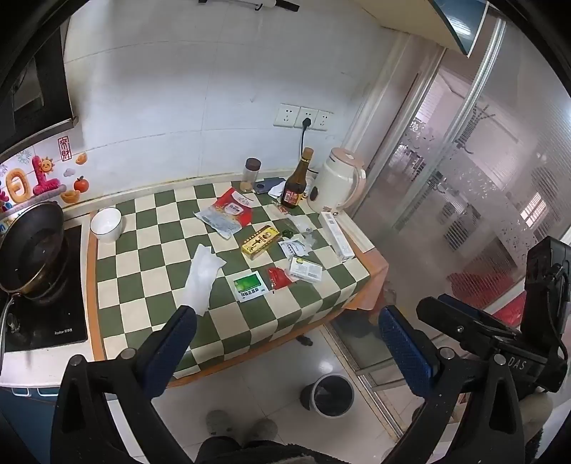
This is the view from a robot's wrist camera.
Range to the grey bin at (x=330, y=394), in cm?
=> That's 100.3 centimetres.
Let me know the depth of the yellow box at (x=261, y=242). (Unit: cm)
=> About 67.1 centimetres.
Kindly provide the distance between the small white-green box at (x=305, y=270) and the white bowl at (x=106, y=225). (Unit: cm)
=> approx 66.1 centimetres
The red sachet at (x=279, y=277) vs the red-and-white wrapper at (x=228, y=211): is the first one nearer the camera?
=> yes
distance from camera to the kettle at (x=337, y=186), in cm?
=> I'd estimate 75.6 centimetres.
